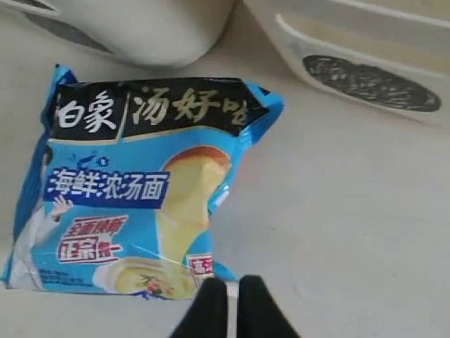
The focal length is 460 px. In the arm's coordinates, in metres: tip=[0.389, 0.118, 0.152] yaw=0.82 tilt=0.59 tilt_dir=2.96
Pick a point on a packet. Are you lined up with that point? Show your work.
Packet: at (135, 162)
Going straight down, the gripper lands at: (319, 276)
Offset right in the image ≈ -0.096 m
Offset up in the image ≈ 0.062 m
Image right, in the arm's axes = (cos(yaw), sin(yaw)) = (cos(0.82), sin(0.82)) = (0.682, 0.731)
Image up, in the arm's axes = (-sin(yaw), cos(yaw)) = (-0.731, 0.682)
Move = offset right · image right + offset up · image up = -0.096 · (0.682, 0.731) + 0.062 · (-0.731, 0.682) = (-0.111, -0.028) m
New position = tip + move = (0.389, 0.118) + (-0.111, -0.028) = (0.278, 0.090) m
Distance to move = √((-0.111)² + (-0.028)²) = 0.114 m
Lined up (within 0.02 m)? 0.114 ≥ 0.02, so no
